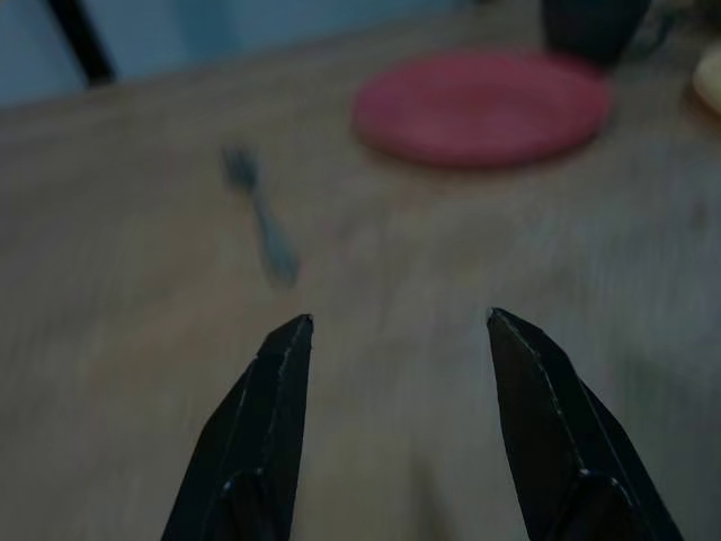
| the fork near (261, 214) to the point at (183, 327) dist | 9.8 cm. |
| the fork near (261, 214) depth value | 29.9 cm. |
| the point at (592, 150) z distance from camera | 34.8 cm. |
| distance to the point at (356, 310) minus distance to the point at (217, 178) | -10.3 cm. |
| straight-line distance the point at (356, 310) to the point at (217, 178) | 16.9 cm. |
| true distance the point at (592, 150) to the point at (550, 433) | 32.9 cm. |
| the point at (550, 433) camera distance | 7.4 cm. |
